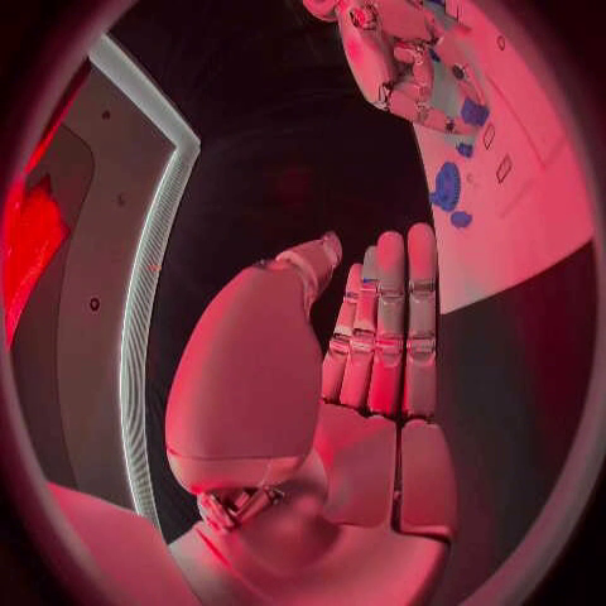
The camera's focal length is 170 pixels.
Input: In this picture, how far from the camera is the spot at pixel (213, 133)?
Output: 1.272 metres
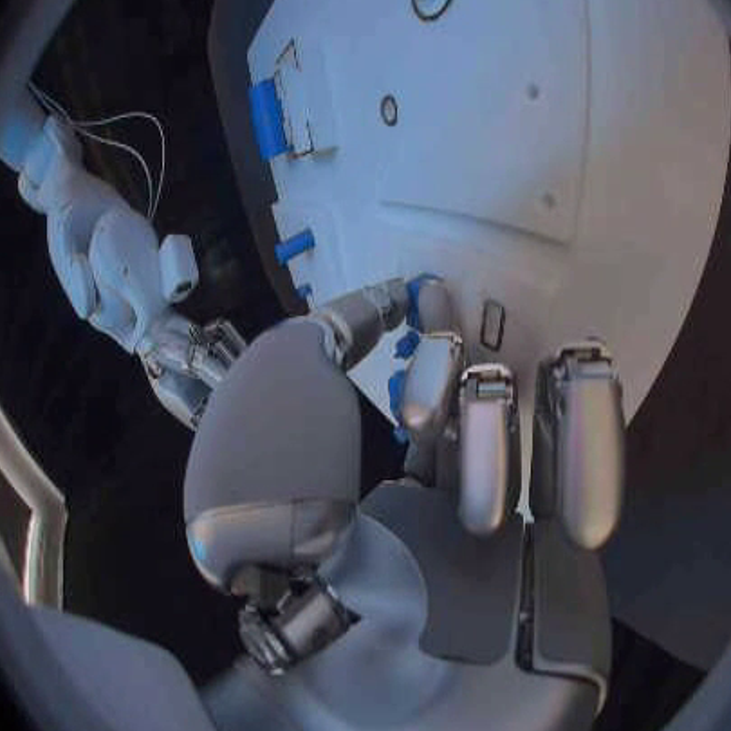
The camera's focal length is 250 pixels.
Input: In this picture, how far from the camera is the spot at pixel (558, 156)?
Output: 0.052 metres
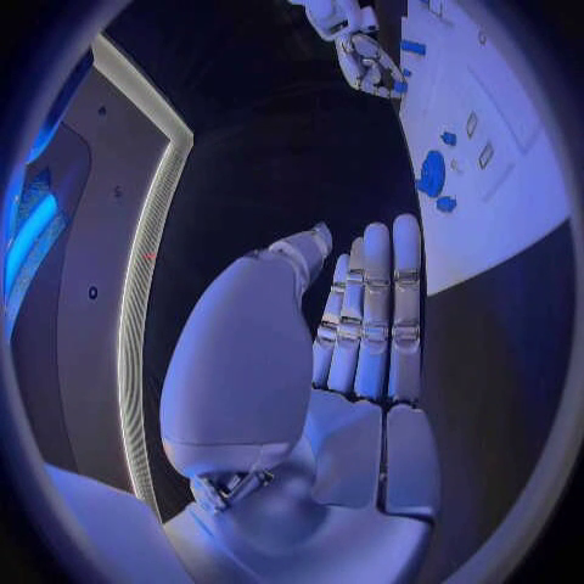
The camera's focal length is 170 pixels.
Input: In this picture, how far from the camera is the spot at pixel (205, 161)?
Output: 1.109 metres
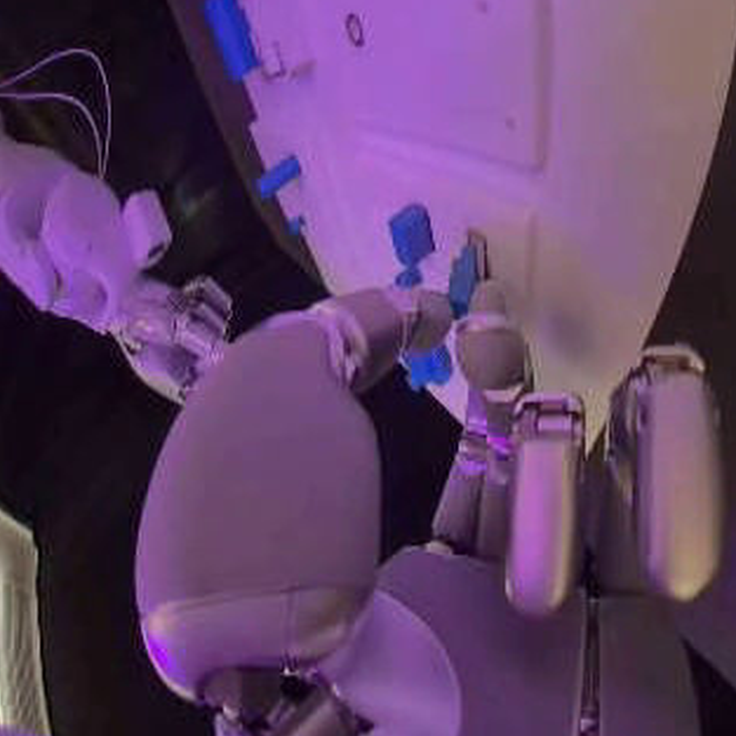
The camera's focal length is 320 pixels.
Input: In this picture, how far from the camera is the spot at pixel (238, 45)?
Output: 0.194 metres
